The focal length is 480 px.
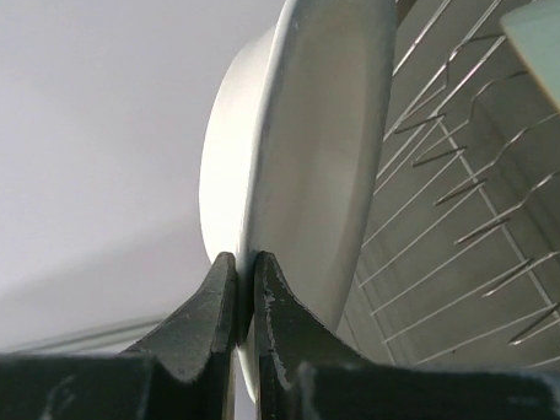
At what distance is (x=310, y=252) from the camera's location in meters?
0.224

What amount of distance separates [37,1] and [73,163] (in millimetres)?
211

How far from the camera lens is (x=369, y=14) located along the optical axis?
190 mm

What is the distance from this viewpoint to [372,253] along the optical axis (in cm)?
51.2

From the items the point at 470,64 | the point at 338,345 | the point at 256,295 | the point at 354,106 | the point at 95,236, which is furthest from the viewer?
the point at 95,236

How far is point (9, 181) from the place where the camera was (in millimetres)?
559

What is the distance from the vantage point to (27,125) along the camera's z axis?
51.0 centimetres

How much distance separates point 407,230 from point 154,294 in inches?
22.82

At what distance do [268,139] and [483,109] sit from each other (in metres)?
0.290

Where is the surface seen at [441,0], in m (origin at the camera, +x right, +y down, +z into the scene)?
(0.130, -0.169, 0.386)

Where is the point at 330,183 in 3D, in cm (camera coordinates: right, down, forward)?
(2.4, -1.3, 23.4)

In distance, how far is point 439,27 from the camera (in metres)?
0.393

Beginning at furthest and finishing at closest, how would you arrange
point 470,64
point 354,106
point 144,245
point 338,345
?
point 144,245
point 470,64
point 354,106
point 338,345

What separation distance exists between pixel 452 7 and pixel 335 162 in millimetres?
226

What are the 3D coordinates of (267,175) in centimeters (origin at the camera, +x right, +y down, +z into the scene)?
(-0.4, -1.0, 13.0)

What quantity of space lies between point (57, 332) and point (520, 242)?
80.7 centimetres

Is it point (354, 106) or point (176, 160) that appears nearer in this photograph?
point (354, 106)

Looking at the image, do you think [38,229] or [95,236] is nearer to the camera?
[38,229]

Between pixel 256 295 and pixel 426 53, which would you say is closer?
pixel 256 295

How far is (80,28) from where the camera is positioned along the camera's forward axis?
0.448 metres

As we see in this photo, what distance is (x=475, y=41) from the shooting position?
0.363 metres

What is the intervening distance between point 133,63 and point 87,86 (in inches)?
2.17

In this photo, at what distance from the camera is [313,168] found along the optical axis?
223 mm
